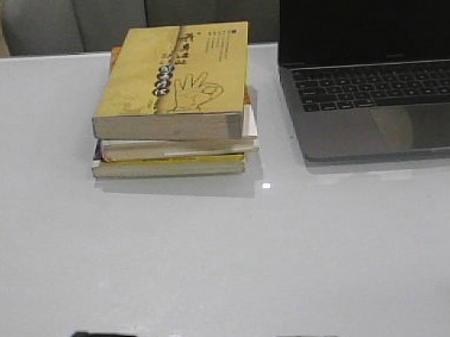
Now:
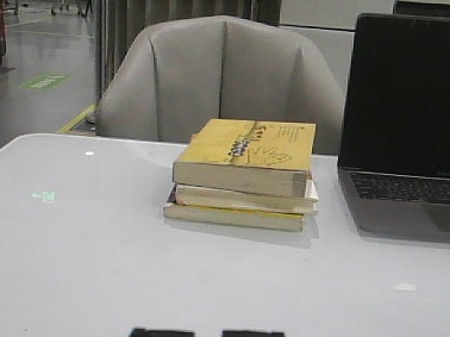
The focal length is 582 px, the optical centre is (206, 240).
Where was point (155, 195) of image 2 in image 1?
[82, 145]
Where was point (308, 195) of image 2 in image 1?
[247, 133]
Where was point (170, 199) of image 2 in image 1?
[97, 156]
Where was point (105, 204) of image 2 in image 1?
[27, 168]
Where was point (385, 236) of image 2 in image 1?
[332, 163]
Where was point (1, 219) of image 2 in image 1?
out of view
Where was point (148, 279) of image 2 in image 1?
[85, 275]
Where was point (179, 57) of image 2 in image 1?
out of view
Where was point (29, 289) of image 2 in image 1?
out of view
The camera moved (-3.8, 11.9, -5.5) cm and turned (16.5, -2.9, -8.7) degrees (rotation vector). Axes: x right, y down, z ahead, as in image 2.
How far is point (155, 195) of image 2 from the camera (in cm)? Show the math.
In image 1: (82, 145)
Lens distortion: small
Without the rotation = (82, 145) rotated by (-16.5, 2.9, 8.7) degrees = (116, 298)
Shift in y = 298 - 195 = 103 px
Pixels from centre = 298 - 240 = 58 px
Depth = (focal length · move down - pixels from centre · move ahead) / shift = (582 · 11.9 - 58 · (-5.5)) / 103 = (6925.8 - (-319)) / 103 = 7244.8 / 103 = 70.3 cm
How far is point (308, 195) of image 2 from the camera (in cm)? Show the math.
In image 1: (247, 133)
Lens distortion: small
Without the rotation = (247, 133) rotated by (-16.5, 2.9, 8.7) degrees = (279, 311)
Shift in y = 311 - 195 = 116 px
Pixels from centre = 311 - 240 = 71 px
Depth = (focal length · move down - pixels from centre · move ahead) / shift = (582 · 11.9 - 71 · (-5.5)) / 116 = (6925.8 - (-390.5)) / 116 = 7316.3 / 116 = 63.1 cm
